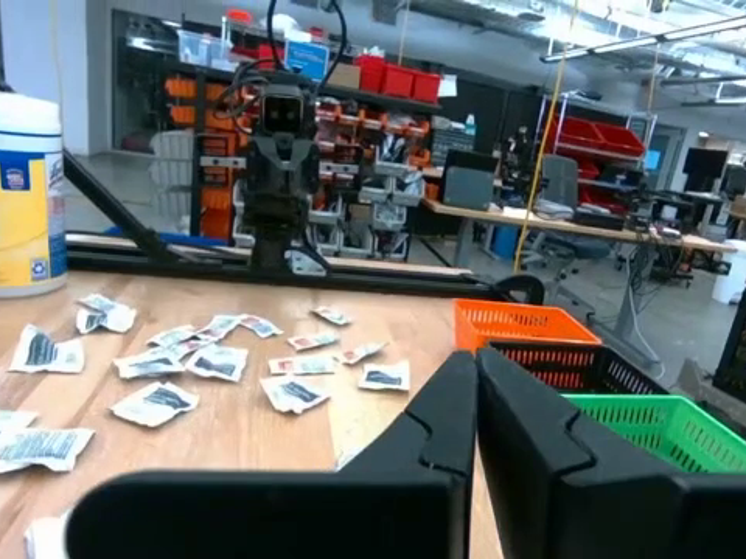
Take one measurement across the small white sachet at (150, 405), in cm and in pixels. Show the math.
Physical span ≈ 5.1 cm
Edges: (126, 418), (184, 389)
Span in the image = sqrt((184 - 126)^2 + (418 - 389)^2) = 65 px
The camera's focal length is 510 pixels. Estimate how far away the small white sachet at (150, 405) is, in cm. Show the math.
Distance from the camera = focal length * physical span / span in the image = 510 * 5.1 / 65 = 40.0 cm
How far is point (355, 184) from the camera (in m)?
2.28
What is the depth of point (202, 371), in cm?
46.4
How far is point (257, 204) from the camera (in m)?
0.69
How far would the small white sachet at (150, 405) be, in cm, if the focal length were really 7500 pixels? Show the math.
Distance from the camera = focal length * physical span / span in the image = 7500 * 5.1 / 65 = 588.5 cm
